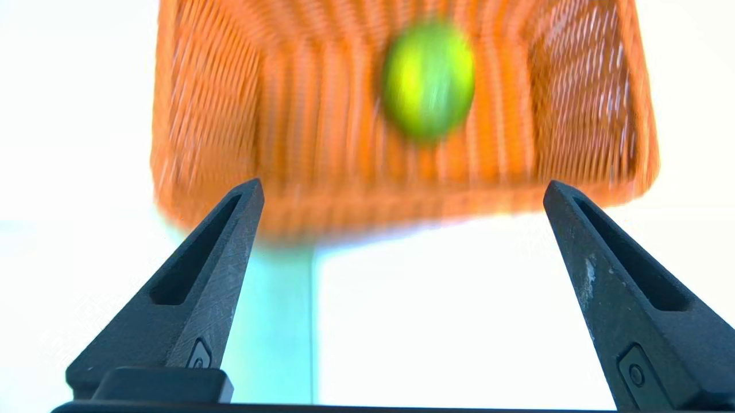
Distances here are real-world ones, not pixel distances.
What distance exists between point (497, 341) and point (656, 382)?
223mm

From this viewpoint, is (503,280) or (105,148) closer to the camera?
(503,280)

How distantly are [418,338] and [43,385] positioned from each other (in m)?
0.293

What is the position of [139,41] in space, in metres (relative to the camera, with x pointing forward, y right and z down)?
(0.336, -0.211, -0.153)

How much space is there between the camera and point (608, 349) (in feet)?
0.277

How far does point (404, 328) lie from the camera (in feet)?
0.926

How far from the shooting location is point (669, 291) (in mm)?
77

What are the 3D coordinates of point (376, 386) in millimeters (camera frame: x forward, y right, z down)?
(276, 4, 132)

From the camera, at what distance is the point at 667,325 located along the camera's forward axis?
6.8 cm

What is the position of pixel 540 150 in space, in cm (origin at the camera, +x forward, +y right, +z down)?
(29.1, 13.3, -4.6)

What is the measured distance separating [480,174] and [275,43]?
0.204 metres

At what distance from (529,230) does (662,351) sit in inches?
9.24

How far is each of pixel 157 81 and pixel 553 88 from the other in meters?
0.276

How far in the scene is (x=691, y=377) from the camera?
0.198 feet

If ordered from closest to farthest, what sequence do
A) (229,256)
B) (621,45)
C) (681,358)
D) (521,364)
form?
1. (681,358)
2. (229,256)
3. (621,45)
4. (521,364)

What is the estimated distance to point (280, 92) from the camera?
0.315 meters

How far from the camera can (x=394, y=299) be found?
0.286 metres

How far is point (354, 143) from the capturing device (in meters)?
0.304

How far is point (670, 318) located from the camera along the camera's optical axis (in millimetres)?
70

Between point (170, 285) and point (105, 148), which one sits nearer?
point (170, 285)

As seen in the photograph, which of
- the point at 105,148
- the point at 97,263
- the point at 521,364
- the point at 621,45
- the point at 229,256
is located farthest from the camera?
the point at 105,148

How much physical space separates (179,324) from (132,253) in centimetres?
28.0

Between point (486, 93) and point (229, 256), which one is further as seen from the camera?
point (486, 93)
